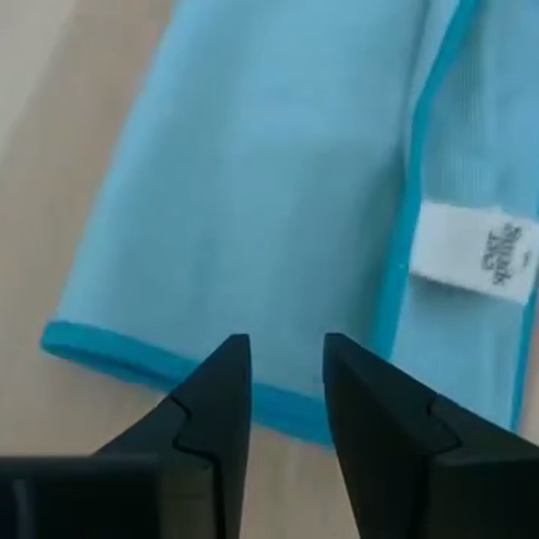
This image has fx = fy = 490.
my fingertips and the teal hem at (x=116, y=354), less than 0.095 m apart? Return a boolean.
true
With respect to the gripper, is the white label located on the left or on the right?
right
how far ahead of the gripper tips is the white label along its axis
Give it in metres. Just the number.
0.072
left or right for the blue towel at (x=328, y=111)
right
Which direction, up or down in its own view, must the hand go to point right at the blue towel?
up
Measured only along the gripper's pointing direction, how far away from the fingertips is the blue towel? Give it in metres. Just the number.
0.088
